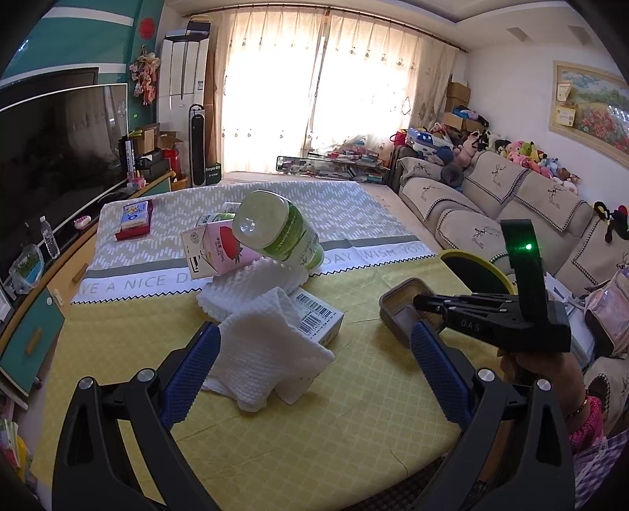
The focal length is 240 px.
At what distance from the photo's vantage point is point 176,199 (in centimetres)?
43.7

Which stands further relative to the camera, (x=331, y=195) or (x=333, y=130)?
(x=333, y=130)

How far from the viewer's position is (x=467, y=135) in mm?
2008

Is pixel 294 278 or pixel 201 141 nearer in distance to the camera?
pixel 294 278

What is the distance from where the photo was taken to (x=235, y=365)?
16.8cm

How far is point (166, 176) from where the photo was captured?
1.793 m

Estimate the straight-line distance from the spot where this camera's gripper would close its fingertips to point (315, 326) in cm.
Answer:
8.9

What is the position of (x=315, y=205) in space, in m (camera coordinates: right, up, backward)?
(0.005, 0.115, -0.511)

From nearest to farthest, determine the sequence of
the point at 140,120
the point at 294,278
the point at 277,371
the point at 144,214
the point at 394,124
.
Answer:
the point at 277,371 → the point at 294,278 → the point at 144,214 → the point at 140,120 → the point at 394,124

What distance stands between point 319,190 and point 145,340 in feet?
1.555

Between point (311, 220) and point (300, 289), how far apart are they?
224mm

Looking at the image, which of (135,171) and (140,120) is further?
(140,120)

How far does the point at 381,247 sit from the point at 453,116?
9.052ft

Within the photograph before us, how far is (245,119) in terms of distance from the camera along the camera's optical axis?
8.167 feet

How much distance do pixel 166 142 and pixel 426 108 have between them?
3.000m

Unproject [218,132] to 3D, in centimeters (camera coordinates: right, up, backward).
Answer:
(-111.7, 150.1, -243.4)

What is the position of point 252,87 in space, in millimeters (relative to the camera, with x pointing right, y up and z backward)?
(-706, 2027, -2258)

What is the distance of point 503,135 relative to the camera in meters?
1.637

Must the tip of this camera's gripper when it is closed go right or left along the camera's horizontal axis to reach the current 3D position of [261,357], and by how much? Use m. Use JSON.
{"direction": "left", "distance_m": 0.037}

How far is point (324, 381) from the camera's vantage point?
200mm

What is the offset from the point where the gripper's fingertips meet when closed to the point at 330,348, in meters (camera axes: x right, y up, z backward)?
(0.018, -0.055, -0.102)

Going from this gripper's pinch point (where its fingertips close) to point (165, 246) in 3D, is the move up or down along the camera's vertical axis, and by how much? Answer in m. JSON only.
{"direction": "up", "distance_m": 0.055}

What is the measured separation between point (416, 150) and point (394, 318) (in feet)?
8.129

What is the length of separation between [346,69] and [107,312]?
9.977 feet

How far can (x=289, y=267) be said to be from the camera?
0.815 ft

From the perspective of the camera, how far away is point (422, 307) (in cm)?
24.4

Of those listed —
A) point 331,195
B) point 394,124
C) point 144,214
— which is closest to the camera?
point 144,214
